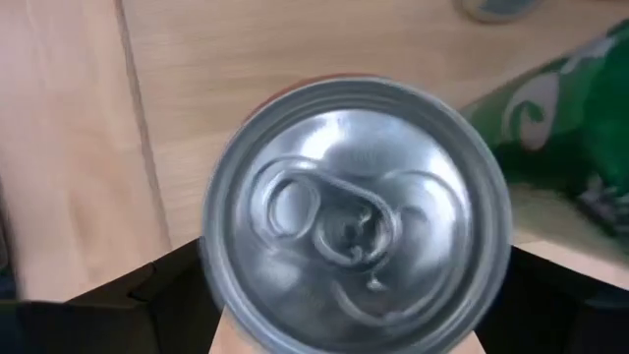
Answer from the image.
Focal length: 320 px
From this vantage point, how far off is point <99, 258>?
About 9.6 inches
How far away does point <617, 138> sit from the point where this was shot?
About 2.6 inches
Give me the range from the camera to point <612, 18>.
About 6.5 inches
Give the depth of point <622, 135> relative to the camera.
About 2.5 inches
